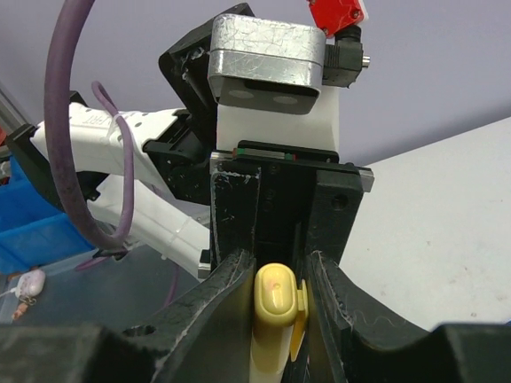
the yellow marker L-R distance from jaws ... right 1 mm
